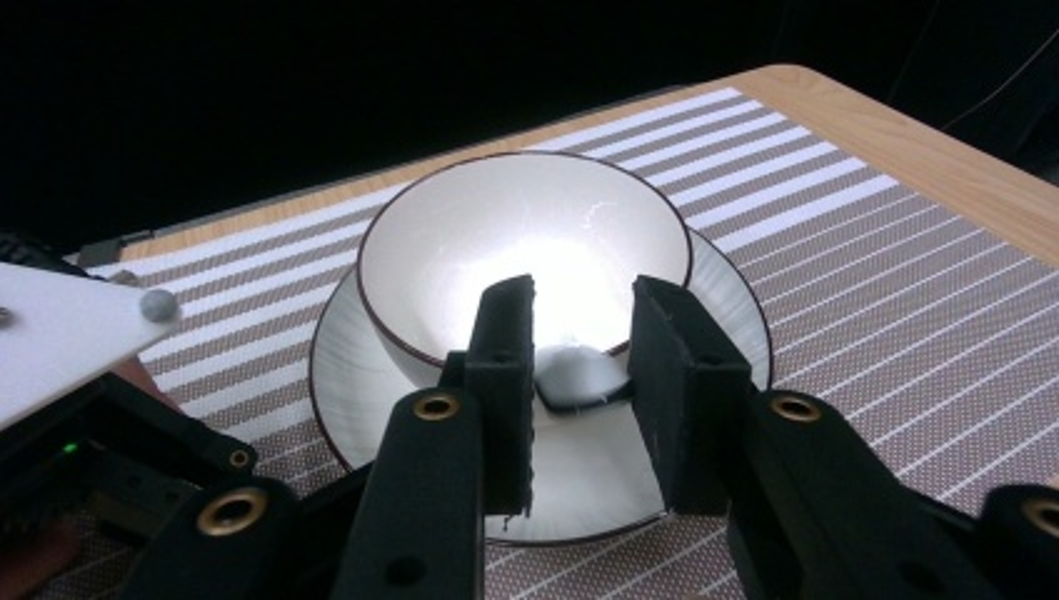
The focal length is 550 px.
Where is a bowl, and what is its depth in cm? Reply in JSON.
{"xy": [550, 216], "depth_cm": 23.2}
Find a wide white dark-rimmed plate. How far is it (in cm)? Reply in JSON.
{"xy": [598, 496], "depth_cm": 18.6}
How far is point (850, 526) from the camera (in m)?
0.05
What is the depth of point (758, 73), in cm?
43.5
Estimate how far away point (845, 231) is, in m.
0.29
